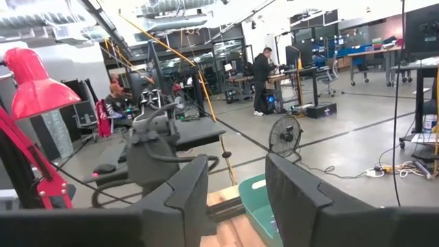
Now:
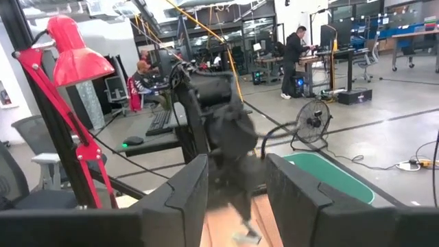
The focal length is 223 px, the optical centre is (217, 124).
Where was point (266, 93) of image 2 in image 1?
[240, 111]
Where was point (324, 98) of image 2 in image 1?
[294, 113]
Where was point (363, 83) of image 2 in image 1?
[327, 97]
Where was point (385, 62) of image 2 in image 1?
[344, 78]
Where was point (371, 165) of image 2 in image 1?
[342, 174]
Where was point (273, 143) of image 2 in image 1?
[248, 160]
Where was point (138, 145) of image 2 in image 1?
[110, 172]
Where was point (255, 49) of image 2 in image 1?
[226, 69]
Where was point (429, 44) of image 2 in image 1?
[379, 61]
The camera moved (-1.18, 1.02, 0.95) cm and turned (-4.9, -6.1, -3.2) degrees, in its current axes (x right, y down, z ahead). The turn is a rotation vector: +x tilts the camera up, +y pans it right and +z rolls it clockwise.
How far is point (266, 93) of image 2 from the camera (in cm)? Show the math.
In image 1: (240, 111)
Lens distortion: small
Corrected for the turn = (240, 111) rotated by (4.9, 6.1, 3.2) degrees = (266, 93)
Parallax in x = 266 - 266 = 0 px, too small to triangulate
Depth by eye ≈ 583.9 cm
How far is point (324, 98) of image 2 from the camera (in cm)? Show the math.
In image 1: (294, 113)
Lens distortion: small
Corrected for the turn = (294, 113) rotated by (4.9, 6.1, 3.2) degrees = (323, 98)
Parallax in x = 323 - 324 = -1 px, too small to triangulate
Depth by eye ≈ 457.0 cm
